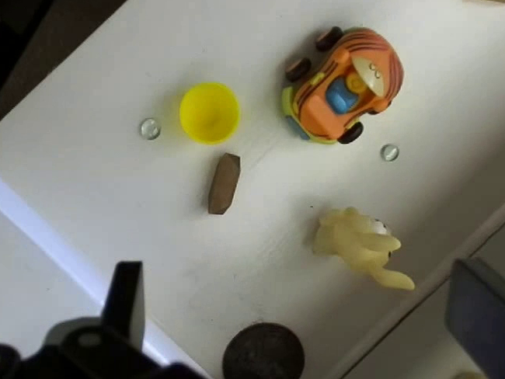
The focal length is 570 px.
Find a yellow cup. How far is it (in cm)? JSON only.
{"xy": [207, 110], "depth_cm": 59.3}
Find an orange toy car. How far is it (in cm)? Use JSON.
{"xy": [353, 87], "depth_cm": 58.7}
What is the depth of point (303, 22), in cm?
60.3
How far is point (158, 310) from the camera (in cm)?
61.3
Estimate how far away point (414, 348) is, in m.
0.67
